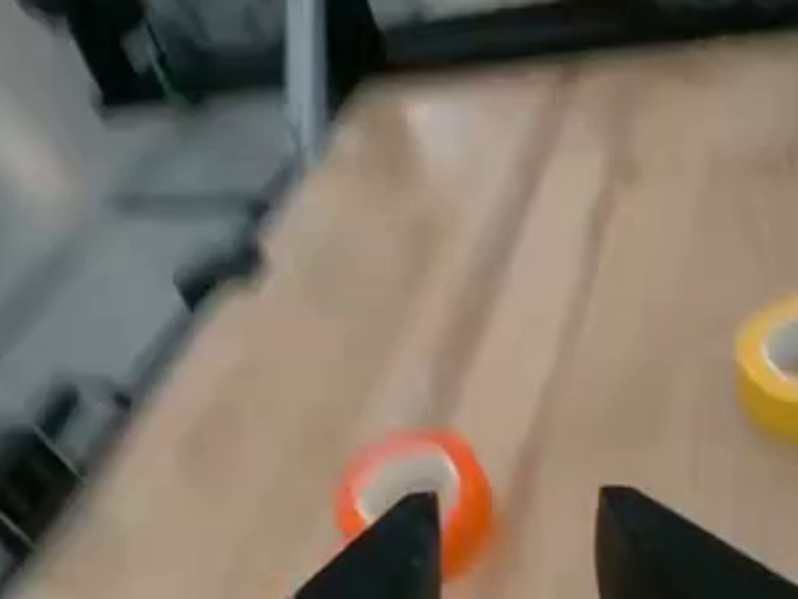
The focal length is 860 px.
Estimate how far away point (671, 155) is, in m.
0.50
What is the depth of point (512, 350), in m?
0.42
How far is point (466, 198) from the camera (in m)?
0.53
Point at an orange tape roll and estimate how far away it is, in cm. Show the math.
Position in the image: (418, 461)
Opposite edges: (350, 466), (491, 522)
Size in pixels = √((491 - 350)² + (522 - 466)²) = 152 px
True size ≈ 6.4 cm
Distance = focal length × true size / size in pixels = 860 × 6.4 / 152 = 36.2 cm
